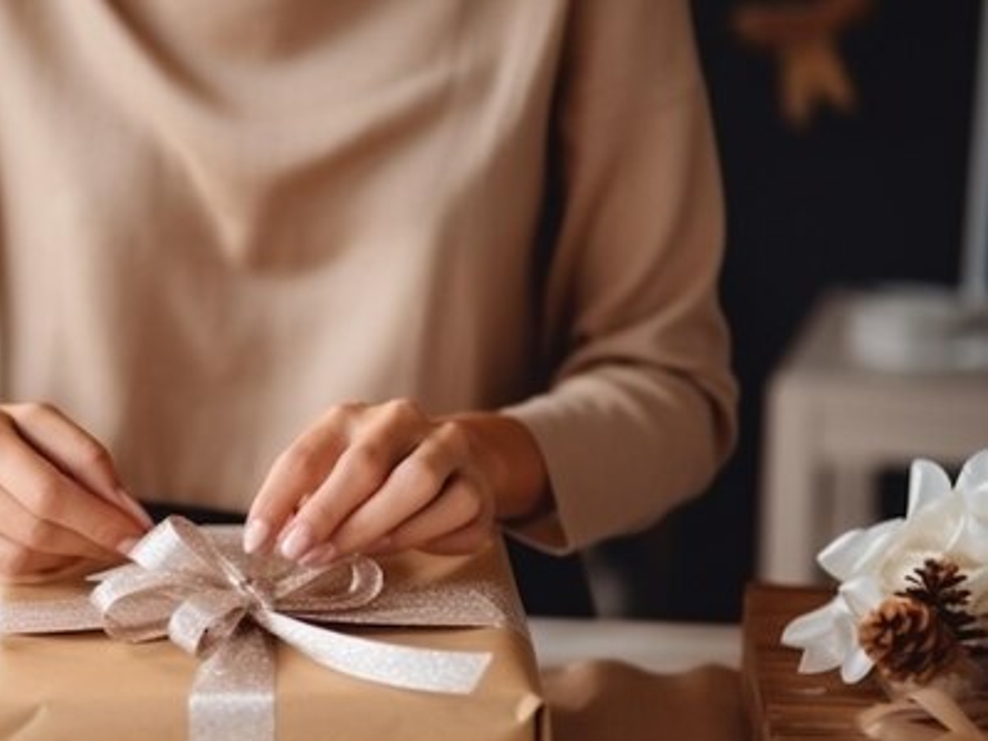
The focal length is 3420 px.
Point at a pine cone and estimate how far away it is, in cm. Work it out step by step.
Pixel: (907, 638)
Edges: (860, 623), (957, 658)
Span in the image = √((957 - 860)² + (658 - 623)²) = 103 px
True span ≈ 4.7 cm
Distance from the camera = focal length × true span / span in the image = 3420 × 4.7 / 103 = 156.1 cm
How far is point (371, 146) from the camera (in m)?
2.016
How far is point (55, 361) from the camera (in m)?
2.076
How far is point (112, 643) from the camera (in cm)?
157.9
